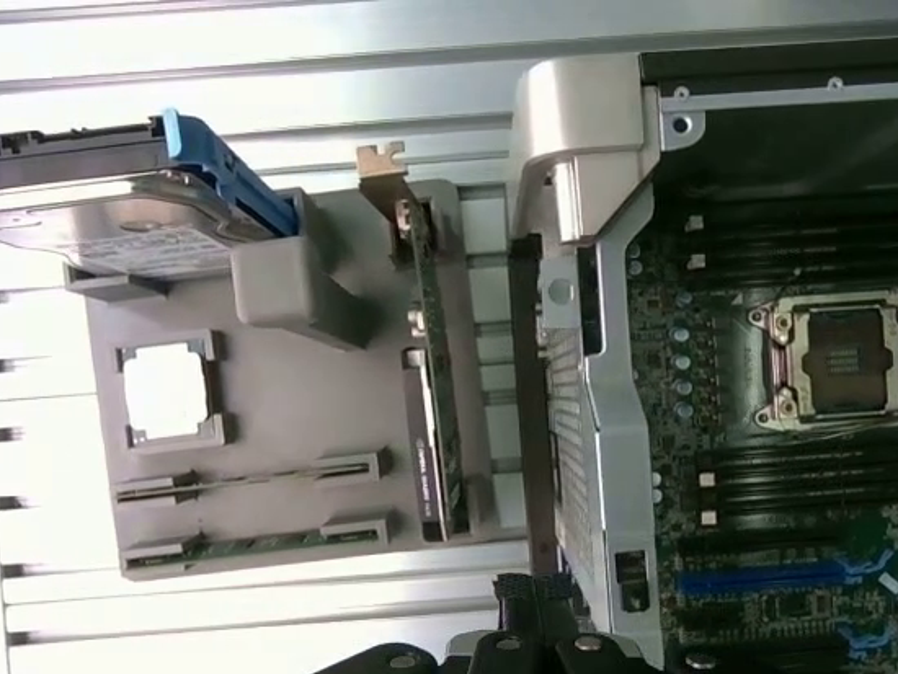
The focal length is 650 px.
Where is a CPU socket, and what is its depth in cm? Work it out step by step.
Pixel: (843, 351)
Edges: (838, 294), (846, 428)
Size in pixels = sqrt((846 - 838)^2 + (428 - 294)^2) = 134 px
Actual size: about 7.4 cm
Distance from the camera = focal length * actual size / size in pixels = 650 * 7.4 / 134 = 35.9 cm
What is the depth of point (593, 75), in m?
0.203
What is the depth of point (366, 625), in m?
0.373
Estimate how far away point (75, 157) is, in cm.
21.5
